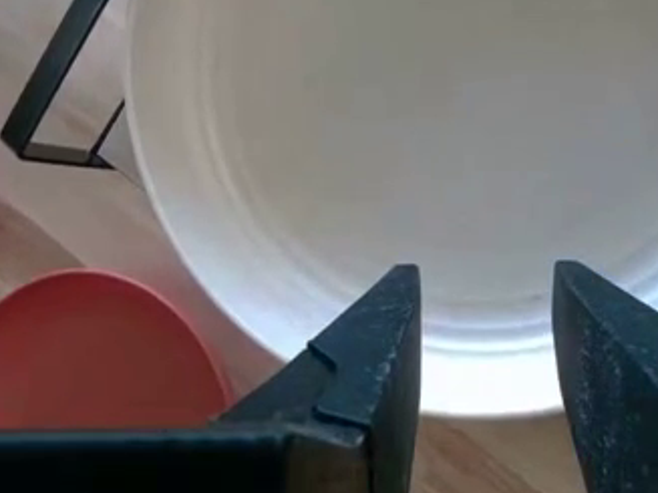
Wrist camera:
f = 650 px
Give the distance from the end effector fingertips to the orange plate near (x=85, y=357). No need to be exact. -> Around 36 centimetres
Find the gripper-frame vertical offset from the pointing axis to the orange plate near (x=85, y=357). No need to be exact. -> Down 18 centimetres
